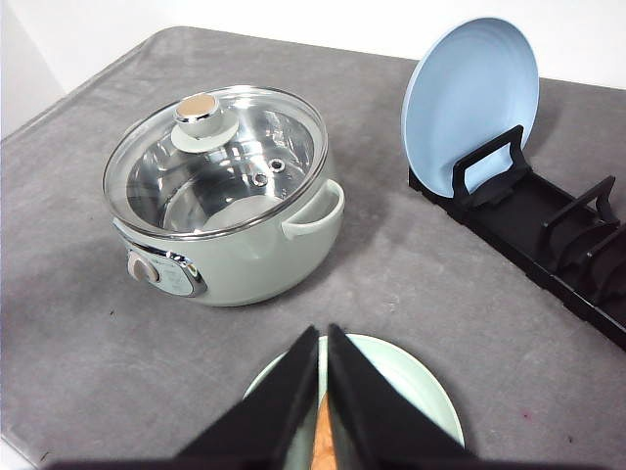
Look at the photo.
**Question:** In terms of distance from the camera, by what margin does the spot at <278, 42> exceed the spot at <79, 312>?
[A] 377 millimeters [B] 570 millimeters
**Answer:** [A] 377 millimeters

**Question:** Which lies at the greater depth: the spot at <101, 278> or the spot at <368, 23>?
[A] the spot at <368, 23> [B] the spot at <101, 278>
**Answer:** [A] the spot at <368, 23>

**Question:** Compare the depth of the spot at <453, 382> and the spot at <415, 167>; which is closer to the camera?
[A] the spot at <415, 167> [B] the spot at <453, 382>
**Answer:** [B] the spot at <453, 382>

